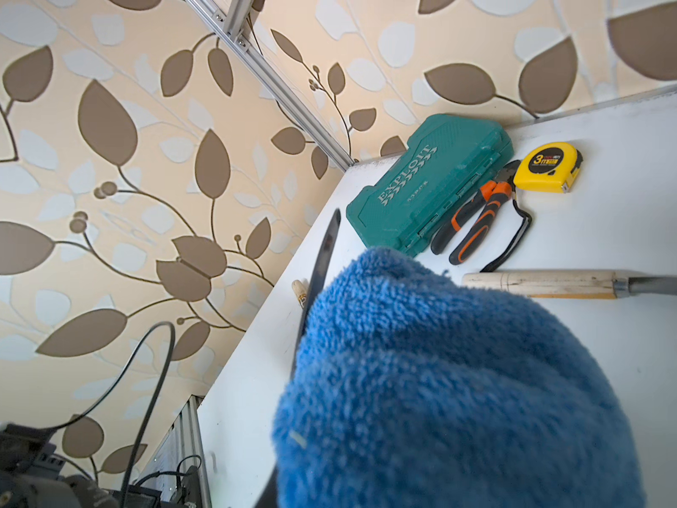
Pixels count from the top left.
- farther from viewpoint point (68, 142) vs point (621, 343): Point (68, 142)
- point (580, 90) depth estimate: 15 inches
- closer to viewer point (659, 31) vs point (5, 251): Point (659, 31)
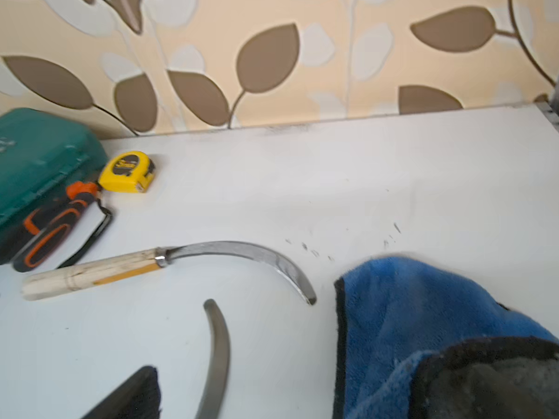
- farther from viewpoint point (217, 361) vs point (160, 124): Point (160, 124)
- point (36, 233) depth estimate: 16 inches
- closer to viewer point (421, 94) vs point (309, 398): Point (309, 398)
